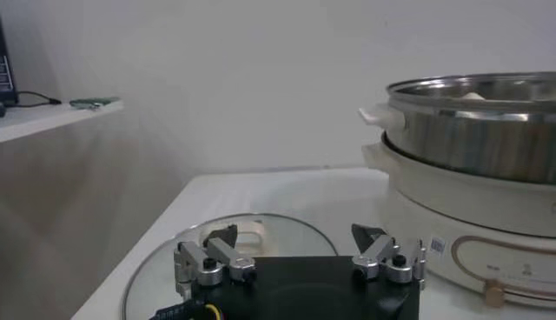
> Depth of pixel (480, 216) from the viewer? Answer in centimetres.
Around 28.6 centimetres.
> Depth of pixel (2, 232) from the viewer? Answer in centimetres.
Around 85.8 centimetres.
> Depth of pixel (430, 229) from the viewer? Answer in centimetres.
Around 32.9 centimetres.
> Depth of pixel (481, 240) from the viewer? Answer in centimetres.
Around 28.9 centimetres.
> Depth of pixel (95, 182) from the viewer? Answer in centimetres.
Around 78.1 centimetres.
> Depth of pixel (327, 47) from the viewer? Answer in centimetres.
Around 62.4 centimetres.
